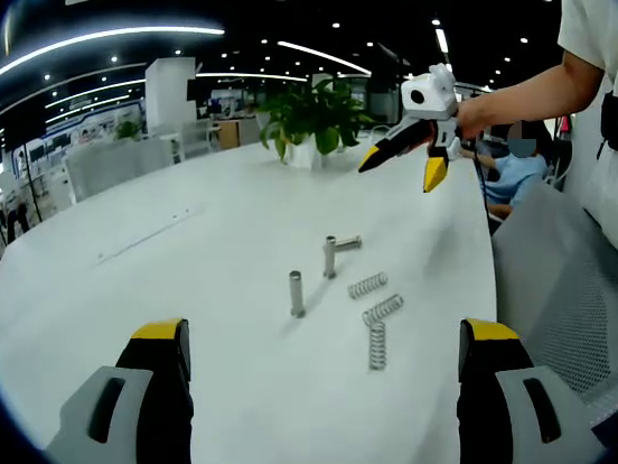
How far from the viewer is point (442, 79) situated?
244 mm

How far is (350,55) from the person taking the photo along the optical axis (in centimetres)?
466.8

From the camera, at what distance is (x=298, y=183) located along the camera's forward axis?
654 millimetres

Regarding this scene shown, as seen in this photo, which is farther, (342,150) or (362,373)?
(342,150)

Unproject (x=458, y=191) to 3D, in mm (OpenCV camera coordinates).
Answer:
(463, -124, 623)

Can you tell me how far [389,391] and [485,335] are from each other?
0.455 feet

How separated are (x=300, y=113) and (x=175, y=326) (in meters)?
0.698

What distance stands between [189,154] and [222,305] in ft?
10.062

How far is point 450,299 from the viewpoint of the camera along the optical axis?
0.849 feet

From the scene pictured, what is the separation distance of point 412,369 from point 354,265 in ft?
0.577

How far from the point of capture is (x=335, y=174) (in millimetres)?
732

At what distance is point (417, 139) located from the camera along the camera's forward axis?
0.329m

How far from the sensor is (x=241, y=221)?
1.495 feet

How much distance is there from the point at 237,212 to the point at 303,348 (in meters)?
0.348

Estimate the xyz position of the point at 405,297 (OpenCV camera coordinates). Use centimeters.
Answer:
(12.0, 8.3, 27.2)

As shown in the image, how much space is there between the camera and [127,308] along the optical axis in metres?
0.238

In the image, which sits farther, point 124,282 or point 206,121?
point 206,121

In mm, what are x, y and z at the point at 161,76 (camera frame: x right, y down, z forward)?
(-3437, -3472, 3769)

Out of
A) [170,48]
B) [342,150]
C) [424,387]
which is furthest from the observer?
[170,48]

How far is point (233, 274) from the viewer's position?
0.316m

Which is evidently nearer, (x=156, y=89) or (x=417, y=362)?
(x=417, y=362)

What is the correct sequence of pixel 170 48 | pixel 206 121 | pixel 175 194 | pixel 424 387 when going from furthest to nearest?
pixel 170 48, pixel 206 121, pixel 175 194, pixel 424 387

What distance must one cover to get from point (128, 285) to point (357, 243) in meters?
0.371
